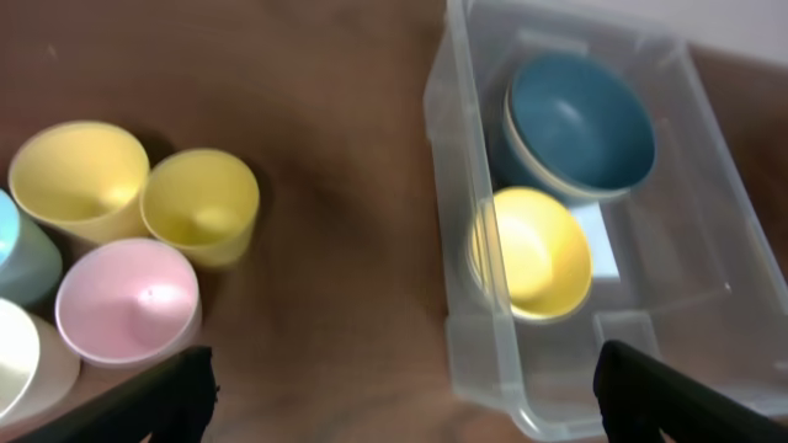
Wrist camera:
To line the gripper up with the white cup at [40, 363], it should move 8 inches to the left and 4 inches down.
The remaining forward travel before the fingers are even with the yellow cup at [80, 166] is 8 inches.
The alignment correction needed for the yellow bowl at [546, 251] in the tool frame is 6 inches to the right and 5 inches down.
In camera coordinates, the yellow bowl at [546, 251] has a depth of 16 inches.
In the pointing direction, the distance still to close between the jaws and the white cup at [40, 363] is 4 inches.
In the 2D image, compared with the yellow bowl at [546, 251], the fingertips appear lower.
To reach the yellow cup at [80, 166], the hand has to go left.
